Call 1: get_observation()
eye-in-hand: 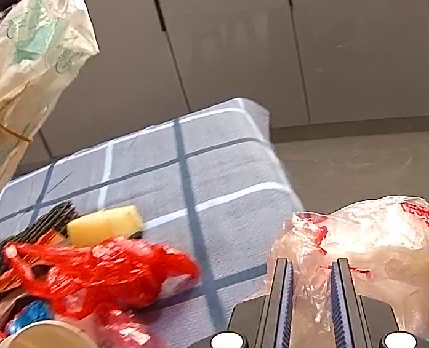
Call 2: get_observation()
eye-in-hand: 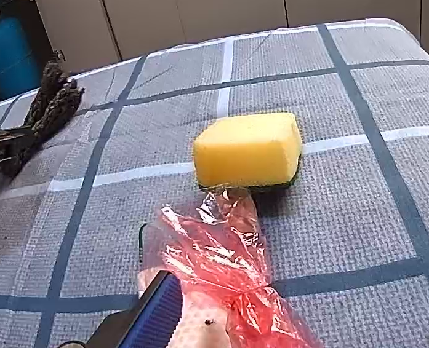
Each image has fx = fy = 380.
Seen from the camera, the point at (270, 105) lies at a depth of 0.289 meters.
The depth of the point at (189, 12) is 1.298 meters.
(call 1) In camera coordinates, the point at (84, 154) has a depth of 0.550 meters.
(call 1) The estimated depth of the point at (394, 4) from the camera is 0.944 meters.
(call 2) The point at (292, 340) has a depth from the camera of 0.116 meters.
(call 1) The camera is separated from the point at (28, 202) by 0.489 meters.
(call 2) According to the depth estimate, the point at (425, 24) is 0.909 meters from the camera.
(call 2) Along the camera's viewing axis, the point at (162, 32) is 1.418 meters out.
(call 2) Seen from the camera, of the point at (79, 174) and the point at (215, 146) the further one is the point at (79, 174).
